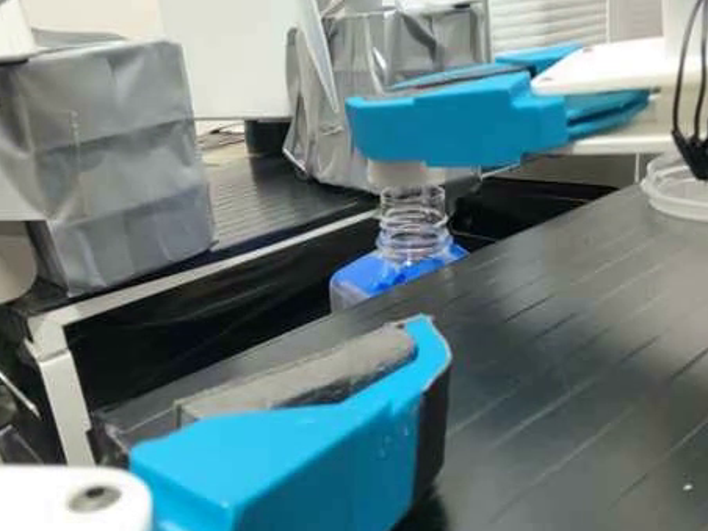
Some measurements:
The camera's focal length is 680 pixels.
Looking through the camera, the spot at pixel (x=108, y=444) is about 205 mm away.
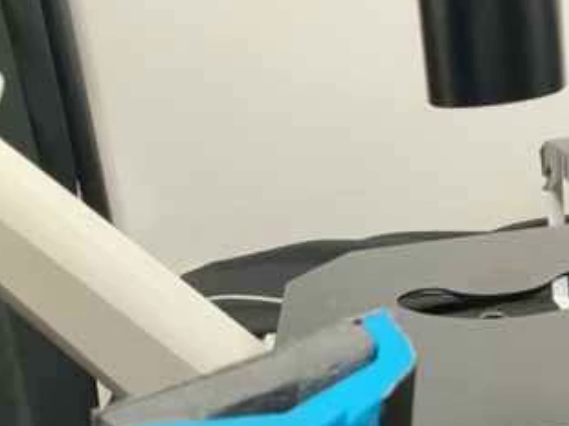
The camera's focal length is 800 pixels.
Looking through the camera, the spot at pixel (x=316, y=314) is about 313 mm away.
